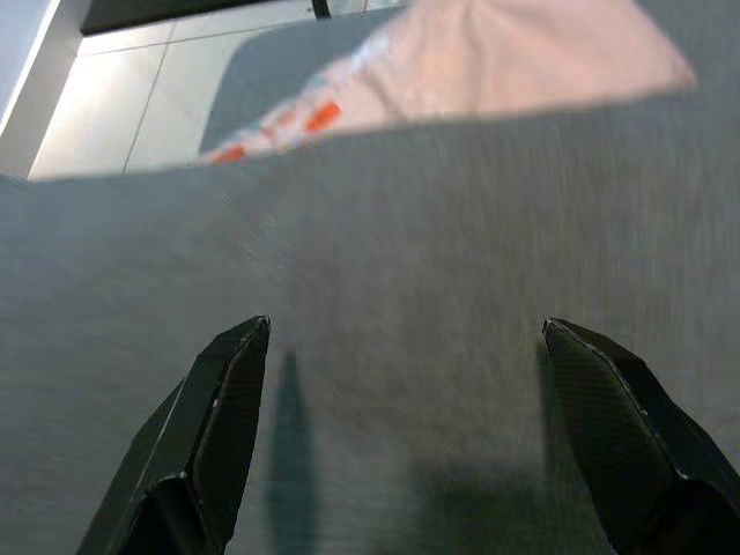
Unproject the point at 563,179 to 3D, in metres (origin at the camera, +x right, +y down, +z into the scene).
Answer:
(0.059, -0.027, 0.140)

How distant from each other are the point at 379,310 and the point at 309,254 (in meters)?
0.03

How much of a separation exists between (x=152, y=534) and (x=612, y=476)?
74mm

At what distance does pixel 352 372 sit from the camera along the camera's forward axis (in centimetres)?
12.9

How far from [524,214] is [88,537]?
123 mm

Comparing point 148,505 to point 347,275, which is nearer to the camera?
point 148,505

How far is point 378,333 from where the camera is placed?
0.13 meters

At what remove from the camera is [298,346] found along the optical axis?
13.5cm

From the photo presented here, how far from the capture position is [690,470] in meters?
0.07

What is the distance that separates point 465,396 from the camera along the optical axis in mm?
120

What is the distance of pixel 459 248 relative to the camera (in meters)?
0.14

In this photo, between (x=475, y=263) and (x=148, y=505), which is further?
(x=475, y=263)

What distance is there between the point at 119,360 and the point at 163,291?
0.081ft

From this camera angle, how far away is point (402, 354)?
127 millimetres

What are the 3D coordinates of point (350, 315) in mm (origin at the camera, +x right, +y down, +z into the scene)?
(-5, 13, 135)

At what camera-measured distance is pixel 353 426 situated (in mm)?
124

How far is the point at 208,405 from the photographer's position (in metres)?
0.08

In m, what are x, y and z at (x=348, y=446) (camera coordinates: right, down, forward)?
(-0.005, 0.046, 0.123)

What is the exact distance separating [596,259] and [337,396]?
8.0cm
